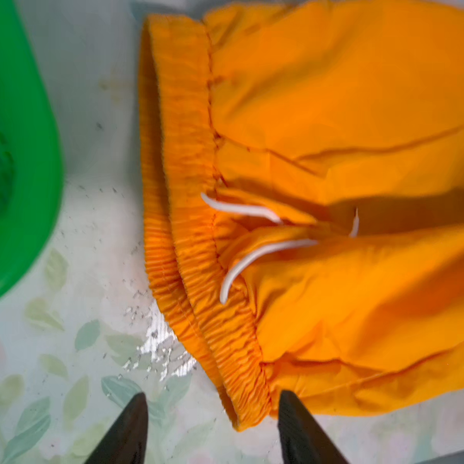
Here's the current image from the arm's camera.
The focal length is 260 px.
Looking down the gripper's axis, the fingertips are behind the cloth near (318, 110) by 0.18 m.
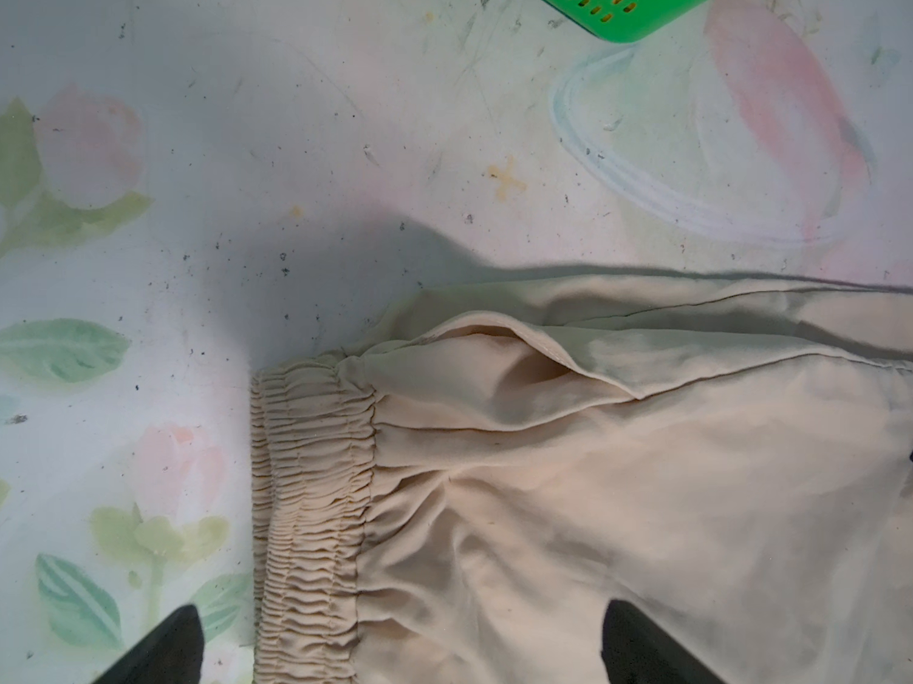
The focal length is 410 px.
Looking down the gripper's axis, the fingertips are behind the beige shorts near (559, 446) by 0.11 m.
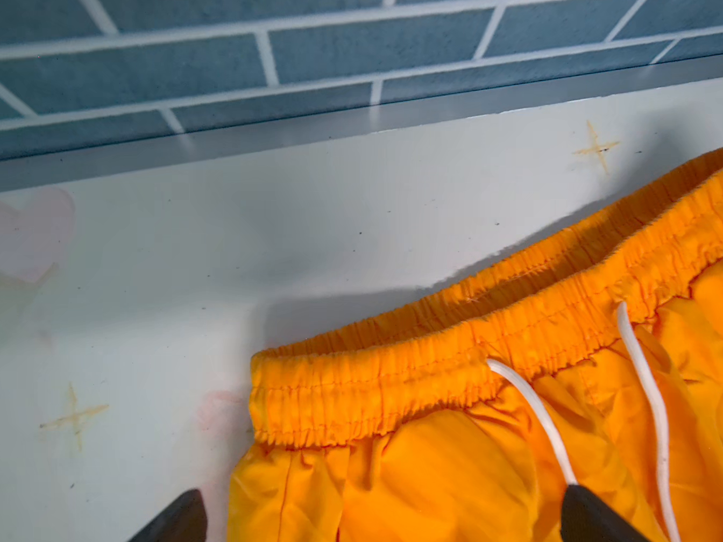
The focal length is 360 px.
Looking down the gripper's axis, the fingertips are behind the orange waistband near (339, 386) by 0.07 m.
